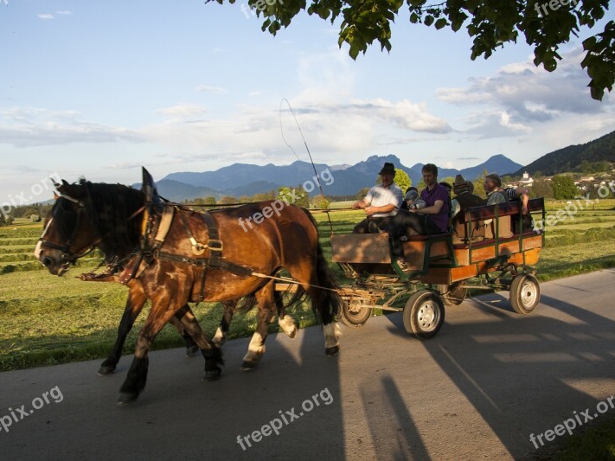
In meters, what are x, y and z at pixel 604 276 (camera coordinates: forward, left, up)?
(12.60, -6.98, -1.08)

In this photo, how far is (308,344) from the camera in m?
7.29

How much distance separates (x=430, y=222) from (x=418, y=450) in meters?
4.06

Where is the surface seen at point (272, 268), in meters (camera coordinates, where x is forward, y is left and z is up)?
(6.47, 0.43, -0.46)

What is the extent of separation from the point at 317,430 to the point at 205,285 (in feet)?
6.90

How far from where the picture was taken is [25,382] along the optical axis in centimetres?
572

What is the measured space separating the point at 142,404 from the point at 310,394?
5.31ft

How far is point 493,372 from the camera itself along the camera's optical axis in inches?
229

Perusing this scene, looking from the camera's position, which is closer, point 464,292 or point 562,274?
point 464,292

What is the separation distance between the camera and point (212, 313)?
1057cm

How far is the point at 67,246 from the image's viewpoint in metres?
5.11

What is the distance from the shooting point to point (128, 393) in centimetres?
510

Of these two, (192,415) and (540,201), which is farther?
(540,201)

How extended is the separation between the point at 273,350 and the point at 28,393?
2883 millimetres

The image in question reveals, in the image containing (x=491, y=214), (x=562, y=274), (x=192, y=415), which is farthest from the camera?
(x=562, y=274)

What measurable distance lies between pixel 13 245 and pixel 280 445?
38196mm

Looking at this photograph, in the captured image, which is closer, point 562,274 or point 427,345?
point 427,345

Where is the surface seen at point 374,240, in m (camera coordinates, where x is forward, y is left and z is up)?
(7.31, -0.91, -0.13)

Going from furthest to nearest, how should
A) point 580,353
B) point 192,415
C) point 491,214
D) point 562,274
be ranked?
point 562,274 → point 491,214 → point 580,353 → point 192,415

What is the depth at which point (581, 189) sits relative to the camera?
235ft

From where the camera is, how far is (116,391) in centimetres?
551

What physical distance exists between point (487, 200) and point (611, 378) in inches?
179

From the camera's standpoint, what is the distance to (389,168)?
756 centimetres
